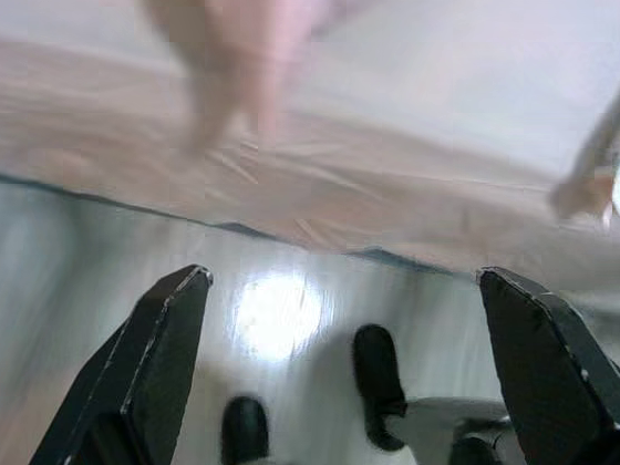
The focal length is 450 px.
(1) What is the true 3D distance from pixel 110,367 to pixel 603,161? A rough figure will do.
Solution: Roughly 34 cm in a straight line.
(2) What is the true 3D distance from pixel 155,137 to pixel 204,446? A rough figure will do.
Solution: Roughly 49 cm in a straight line.
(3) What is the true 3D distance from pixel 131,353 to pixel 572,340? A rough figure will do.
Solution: Roughly 8 cm in a straight line.
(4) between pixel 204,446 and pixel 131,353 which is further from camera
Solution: It would be pixel 204,446.
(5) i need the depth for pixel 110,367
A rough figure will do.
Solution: About 7 cm.
